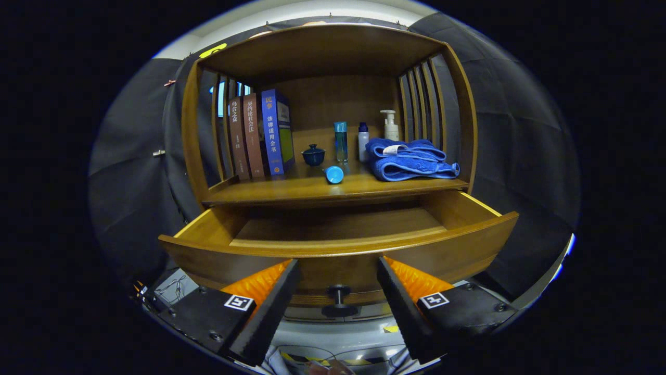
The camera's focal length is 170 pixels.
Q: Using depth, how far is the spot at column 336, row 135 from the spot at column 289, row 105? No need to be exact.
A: About 9 inches apart.
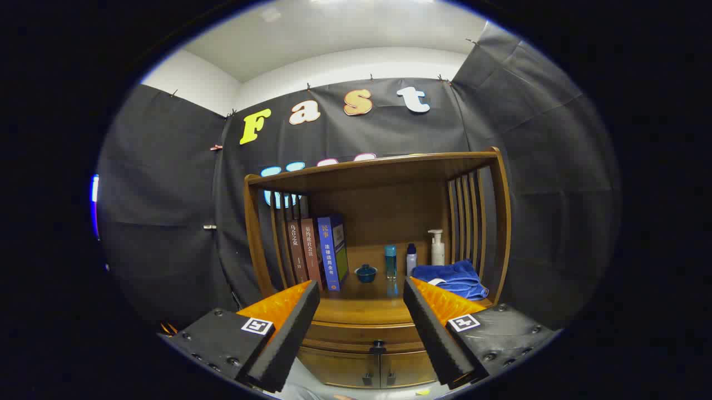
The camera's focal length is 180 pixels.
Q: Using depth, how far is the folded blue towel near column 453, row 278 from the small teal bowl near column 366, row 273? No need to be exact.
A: About 11 inches apart.
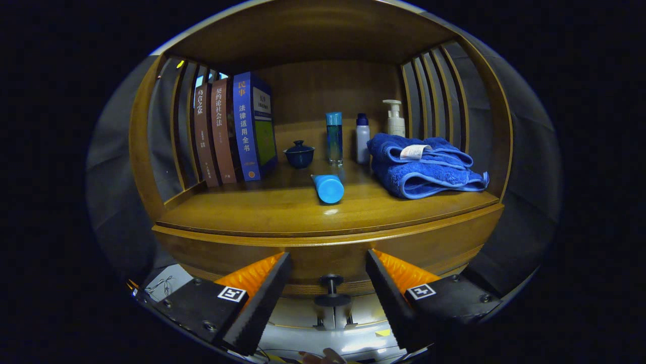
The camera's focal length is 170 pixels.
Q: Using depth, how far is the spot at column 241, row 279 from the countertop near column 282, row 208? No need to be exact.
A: About 5 inches apart.
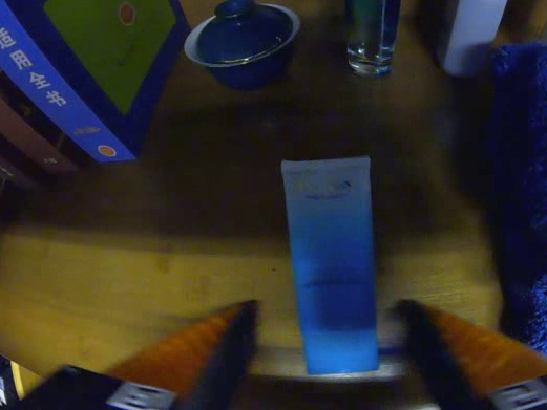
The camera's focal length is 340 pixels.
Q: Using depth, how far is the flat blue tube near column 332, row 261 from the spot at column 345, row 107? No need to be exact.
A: About 5 inches apart.
